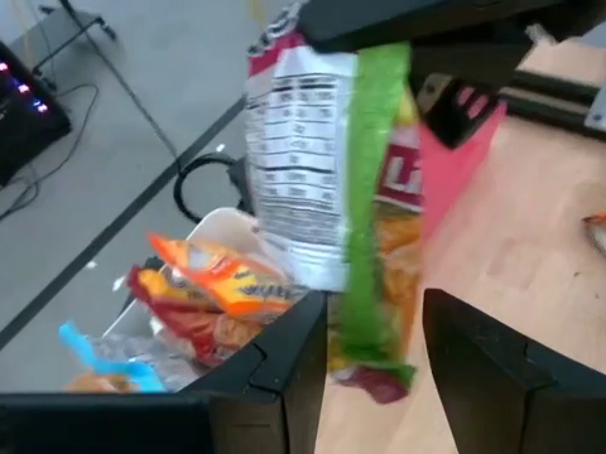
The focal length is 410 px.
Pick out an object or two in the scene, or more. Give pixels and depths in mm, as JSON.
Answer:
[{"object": "white bin", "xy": [224, 233], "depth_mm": 448}]

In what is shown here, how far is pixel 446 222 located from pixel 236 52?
214.2 centimetres

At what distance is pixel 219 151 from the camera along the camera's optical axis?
1.874 meters

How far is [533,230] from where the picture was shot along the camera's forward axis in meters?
0.429

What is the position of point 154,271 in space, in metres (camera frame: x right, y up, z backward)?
(-0.127, -0.039, -0.363)

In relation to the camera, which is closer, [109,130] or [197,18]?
[109,130]

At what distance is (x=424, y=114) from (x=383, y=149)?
111mm

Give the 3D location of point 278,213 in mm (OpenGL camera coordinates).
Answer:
(-7, 4, -116)

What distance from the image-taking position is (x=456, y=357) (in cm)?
8.1

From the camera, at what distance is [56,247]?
5.829 feet

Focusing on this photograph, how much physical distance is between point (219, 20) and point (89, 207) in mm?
1416

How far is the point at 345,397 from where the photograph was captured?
38.0 centimetres

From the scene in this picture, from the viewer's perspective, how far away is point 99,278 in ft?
5.349

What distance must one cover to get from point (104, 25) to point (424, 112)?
3183 millimetres

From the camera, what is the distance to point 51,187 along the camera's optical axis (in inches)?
79.12

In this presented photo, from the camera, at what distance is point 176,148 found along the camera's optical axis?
1.953 m

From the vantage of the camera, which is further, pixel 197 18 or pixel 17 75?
pixel 197 18

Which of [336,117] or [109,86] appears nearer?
[336,117]
